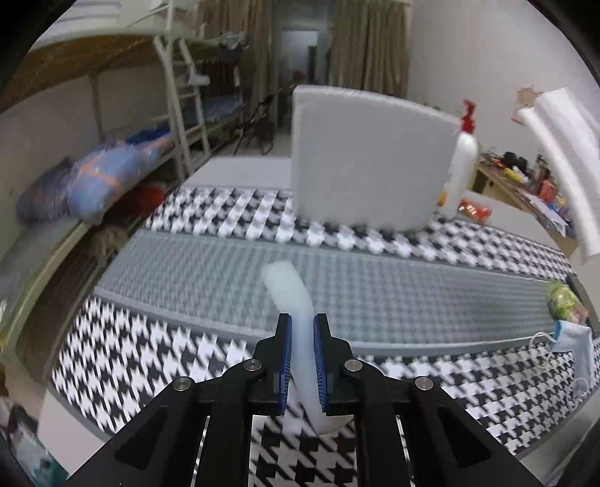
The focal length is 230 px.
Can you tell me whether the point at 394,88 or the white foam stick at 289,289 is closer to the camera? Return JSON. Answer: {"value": "white foam stick at 289,289"}
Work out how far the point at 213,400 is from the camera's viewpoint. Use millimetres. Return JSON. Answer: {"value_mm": 64}
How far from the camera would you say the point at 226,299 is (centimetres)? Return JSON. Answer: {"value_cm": 19}
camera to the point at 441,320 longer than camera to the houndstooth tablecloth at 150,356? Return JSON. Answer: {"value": true}
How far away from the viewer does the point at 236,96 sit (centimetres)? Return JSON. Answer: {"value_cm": 275}
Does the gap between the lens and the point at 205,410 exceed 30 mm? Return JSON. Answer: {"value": true}
